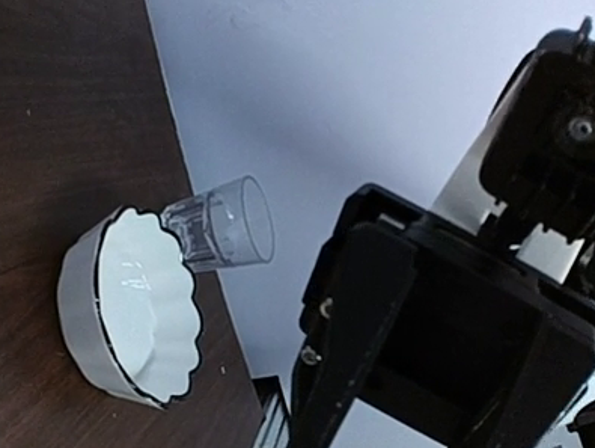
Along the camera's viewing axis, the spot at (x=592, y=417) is 0.381 m out.
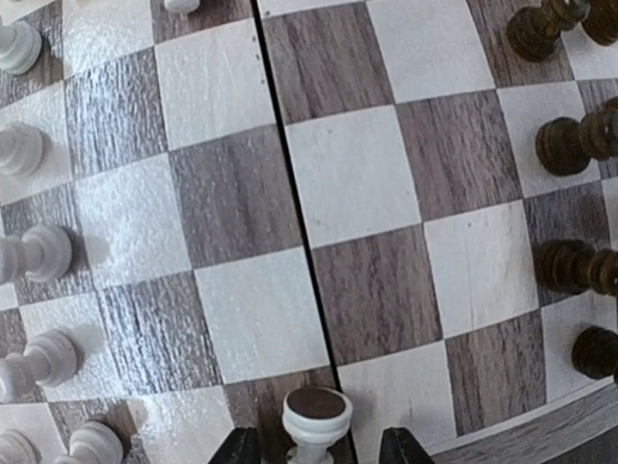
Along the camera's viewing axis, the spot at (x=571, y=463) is 0.124 m out.
